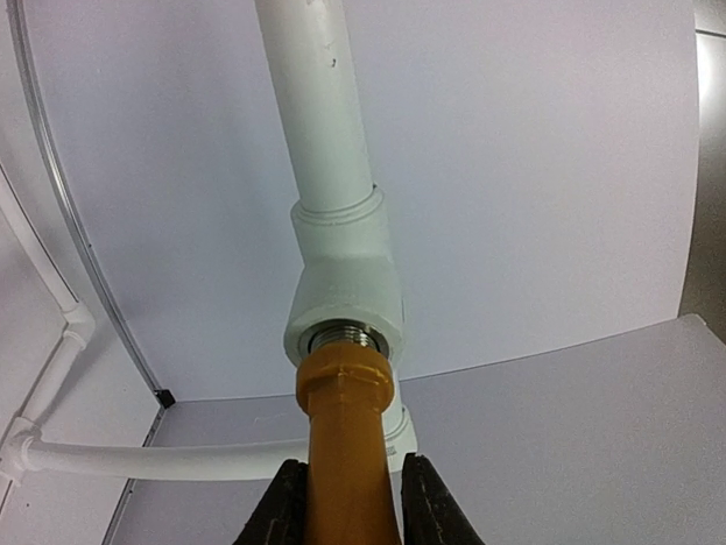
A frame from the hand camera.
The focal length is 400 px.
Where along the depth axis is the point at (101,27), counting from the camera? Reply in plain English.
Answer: That's 36.1cm.
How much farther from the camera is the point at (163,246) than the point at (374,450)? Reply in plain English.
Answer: Roughly 41.5cm.
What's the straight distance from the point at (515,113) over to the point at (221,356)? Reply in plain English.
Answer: Roughly 54.2cm.
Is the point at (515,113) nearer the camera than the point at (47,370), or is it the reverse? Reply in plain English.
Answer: It looks like the point at (47,370) is nearer.
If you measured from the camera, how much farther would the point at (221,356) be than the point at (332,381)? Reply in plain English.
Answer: About 48.4cm further away.
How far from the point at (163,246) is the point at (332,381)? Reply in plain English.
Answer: approx 48.0cm
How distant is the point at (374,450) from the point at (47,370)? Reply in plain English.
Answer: It comes to 45.8cm.
